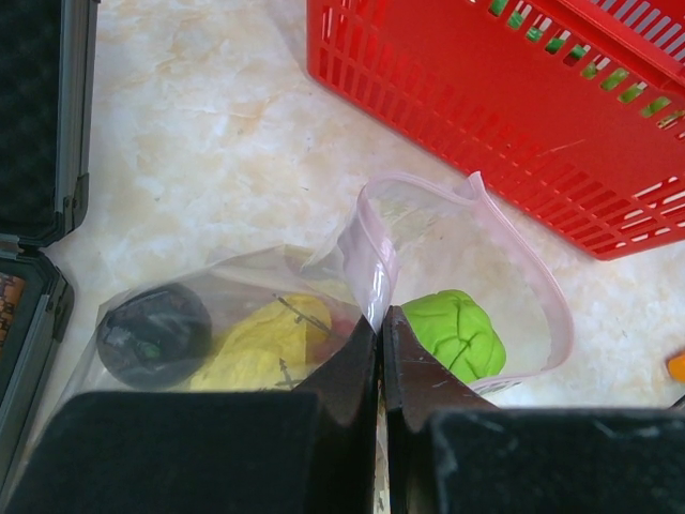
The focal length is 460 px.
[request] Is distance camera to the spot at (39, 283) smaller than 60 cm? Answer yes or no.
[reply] Yes.
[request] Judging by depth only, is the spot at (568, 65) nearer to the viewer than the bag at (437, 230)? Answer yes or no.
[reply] Yes.
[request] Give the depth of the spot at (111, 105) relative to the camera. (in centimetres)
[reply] 43.5 cm.
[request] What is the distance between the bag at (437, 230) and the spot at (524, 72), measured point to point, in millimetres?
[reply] 175 mm.
